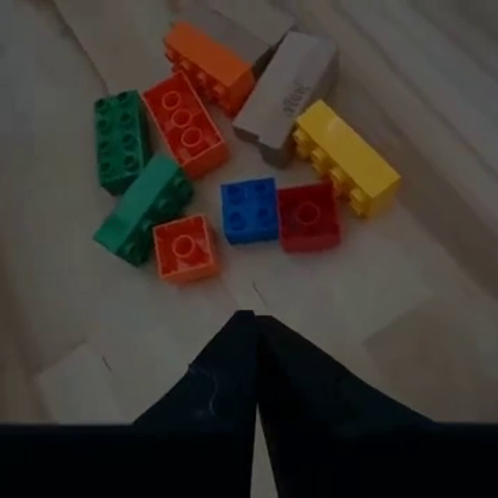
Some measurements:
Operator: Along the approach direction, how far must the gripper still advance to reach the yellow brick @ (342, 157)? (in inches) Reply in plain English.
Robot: The forward distance from the fingertips along the tool axis to the yellow brick @ (342, 157) is 5.8 inches.
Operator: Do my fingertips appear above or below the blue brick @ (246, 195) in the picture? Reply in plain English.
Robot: The fingertips appear below the blue brick @ (246, 195) in the picture.
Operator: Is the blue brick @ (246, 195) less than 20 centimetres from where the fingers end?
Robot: Yes
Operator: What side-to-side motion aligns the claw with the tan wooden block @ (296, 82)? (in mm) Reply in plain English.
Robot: The lateral move that lines the hand up with the tan wooden block @ (296, 82) is 38 millimetres to the right.
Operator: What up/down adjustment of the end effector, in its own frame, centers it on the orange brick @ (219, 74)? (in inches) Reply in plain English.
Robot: The TCP, moving up or down in the end effector's frame to center on the orange brick @ (219, 74), needs to go 2.4 inches up.
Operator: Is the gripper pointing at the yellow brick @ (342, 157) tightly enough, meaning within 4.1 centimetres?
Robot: No
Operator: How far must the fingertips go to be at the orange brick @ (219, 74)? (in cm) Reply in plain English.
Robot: The straight-line distance between the gripper tips and the orange brick @ (219, 74) is 21.0 centimetres.
